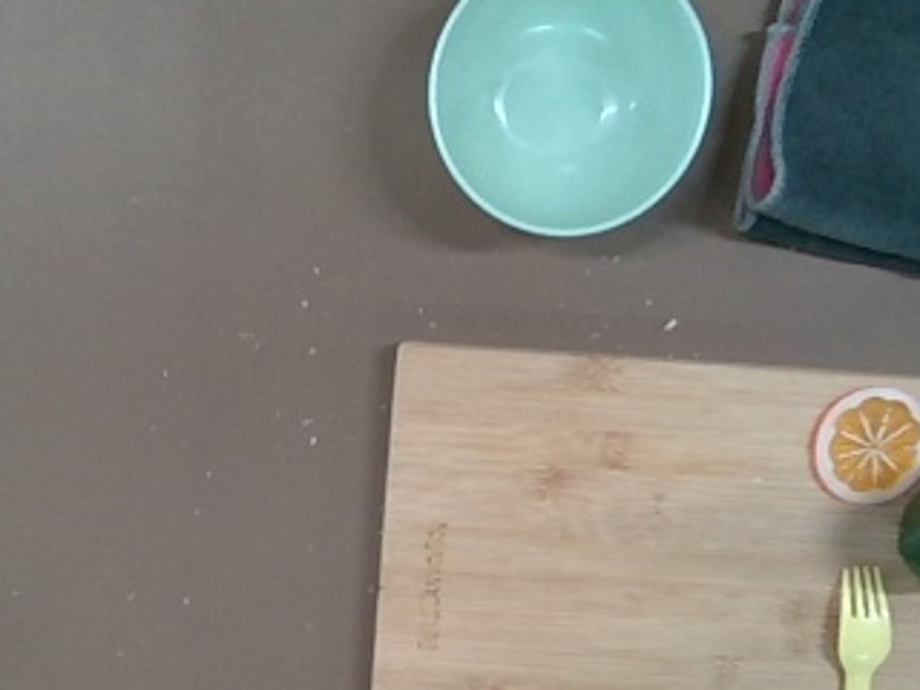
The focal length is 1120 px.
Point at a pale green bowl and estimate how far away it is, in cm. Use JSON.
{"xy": [573, 53], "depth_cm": 50.0}
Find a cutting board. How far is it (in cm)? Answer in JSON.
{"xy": [616, 547], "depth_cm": 55.4}
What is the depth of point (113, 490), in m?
0.571
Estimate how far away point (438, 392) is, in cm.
54.2
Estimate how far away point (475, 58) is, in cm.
49.1
